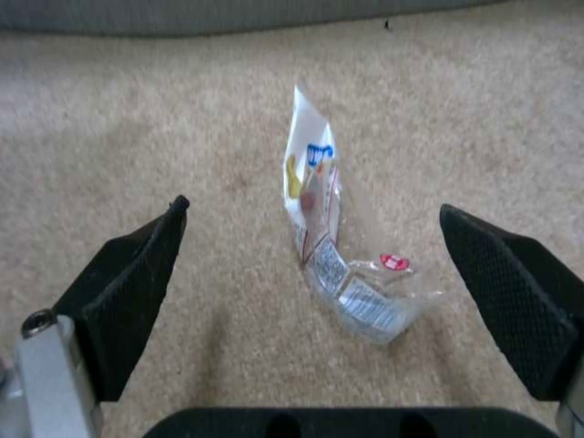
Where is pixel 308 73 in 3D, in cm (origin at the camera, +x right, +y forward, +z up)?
(1.6, 29.2, 10.6)

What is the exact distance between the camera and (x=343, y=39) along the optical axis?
33.4 centimetres

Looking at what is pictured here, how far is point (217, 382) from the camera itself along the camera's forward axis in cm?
13.4

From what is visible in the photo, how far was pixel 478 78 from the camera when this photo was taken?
0.970 feet

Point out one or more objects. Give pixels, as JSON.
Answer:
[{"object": "clear crumpled wrapper", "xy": [331, 255]}]

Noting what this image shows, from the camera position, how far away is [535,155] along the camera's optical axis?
23.0 centimetres

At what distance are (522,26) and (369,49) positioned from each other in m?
0.21

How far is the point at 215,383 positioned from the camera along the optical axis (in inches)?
5.24

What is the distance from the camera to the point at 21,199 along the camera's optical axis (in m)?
0.19

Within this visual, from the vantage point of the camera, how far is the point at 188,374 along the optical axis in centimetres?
13.5

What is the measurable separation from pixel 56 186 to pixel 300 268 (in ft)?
0.57

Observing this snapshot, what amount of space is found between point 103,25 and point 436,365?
391 millimetres

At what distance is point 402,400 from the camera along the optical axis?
0.429ft

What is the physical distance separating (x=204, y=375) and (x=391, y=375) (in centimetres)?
8.6

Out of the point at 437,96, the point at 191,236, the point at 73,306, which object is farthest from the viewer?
the point at 437,96

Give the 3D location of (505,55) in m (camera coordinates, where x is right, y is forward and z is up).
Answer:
(0.237, 0.326, 0.136)

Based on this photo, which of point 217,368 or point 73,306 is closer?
point 73,306

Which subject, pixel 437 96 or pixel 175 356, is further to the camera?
pixel 437 96
